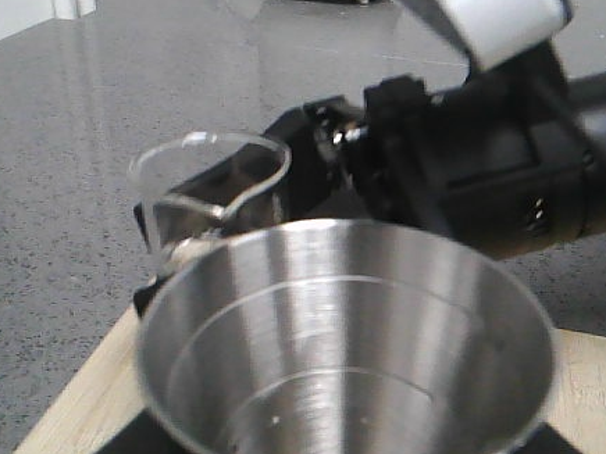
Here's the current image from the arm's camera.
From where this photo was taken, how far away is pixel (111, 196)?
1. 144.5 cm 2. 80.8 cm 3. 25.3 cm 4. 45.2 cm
4. 45.2 cm

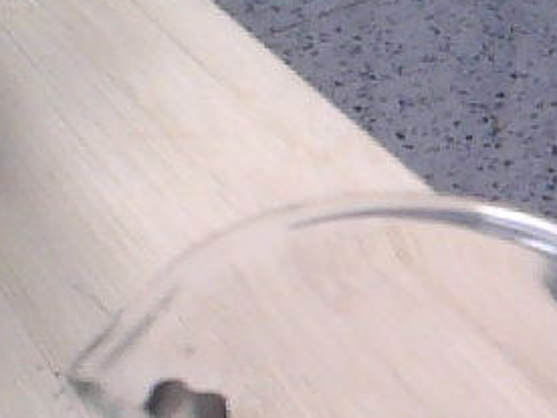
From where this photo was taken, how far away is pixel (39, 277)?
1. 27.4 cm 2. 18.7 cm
2. 18.7 cm

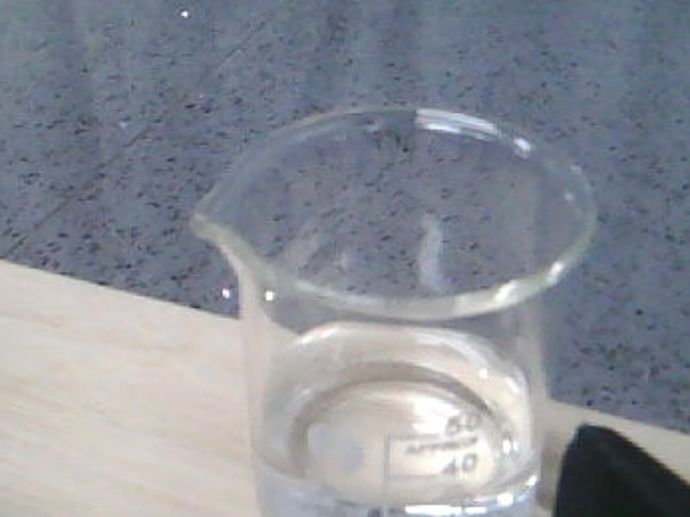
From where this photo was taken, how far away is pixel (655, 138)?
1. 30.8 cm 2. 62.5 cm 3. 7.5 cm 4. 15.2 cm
1. 30.8 cm

